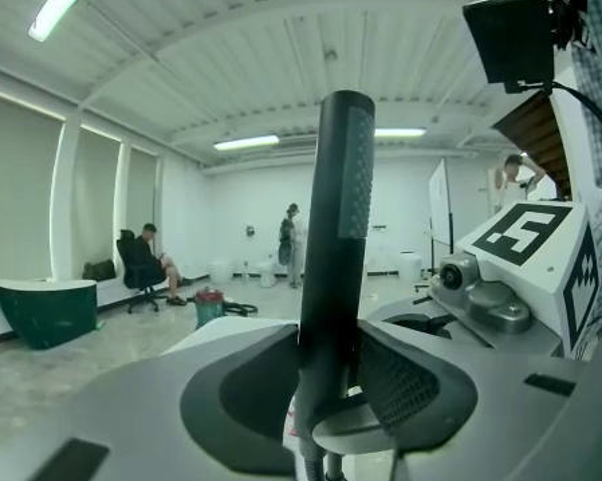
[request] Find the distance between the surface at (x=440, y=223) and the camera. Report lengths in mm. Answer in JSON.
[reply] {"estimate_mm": 2107}
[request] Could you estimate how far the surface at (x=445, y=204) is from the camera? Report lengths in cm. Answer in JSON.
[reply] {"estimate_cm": 173.4}
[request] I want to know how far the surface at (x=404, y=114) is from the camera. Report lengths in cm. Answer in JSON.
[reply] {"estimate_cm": 242.4}
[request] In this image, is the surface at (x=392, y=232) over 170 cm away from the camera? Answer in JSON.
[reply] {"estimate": true}
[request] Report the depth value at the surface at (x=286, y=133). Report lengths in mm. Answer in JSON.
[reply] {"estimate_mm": 3552}
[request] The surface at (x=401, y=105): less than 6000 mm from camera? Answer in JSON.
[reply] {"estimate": true}
